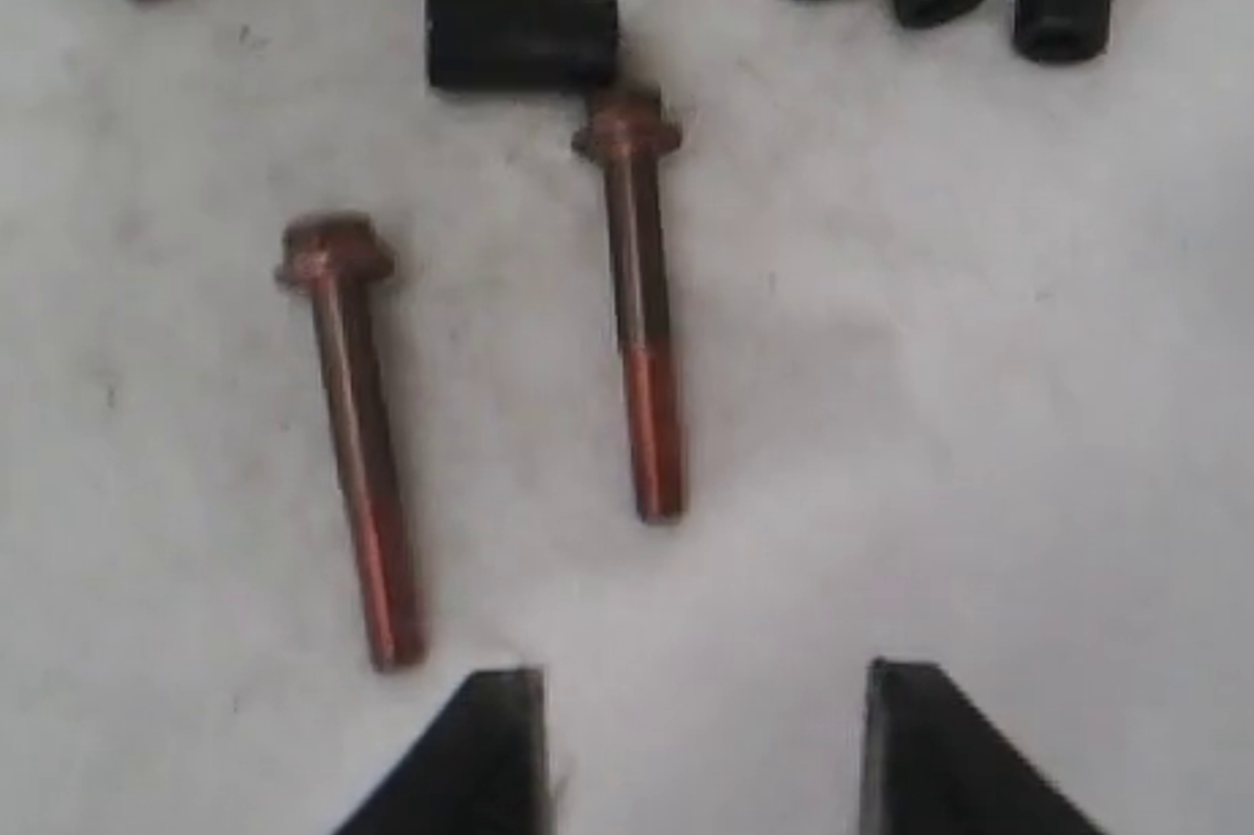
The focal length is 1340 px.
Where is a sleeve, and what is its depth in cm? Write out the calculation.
Position in the image: (523, 39)
Endpoints: (425, 38), (618, 38)
Span in the image = 618 - 425 = 193 px
Actual span ≈ 3.3 cm
Distance from the camera = focal length · actual span / span in the image = 1340 · 3.3 / 193 = 22.9 cm
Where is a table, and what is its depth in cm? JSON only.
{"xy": [1233, 474], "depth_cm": 25.5}
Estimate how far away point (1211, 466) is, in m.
0.255
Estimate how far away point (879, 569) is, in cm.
24.0
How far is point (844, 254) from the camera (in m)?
0.249
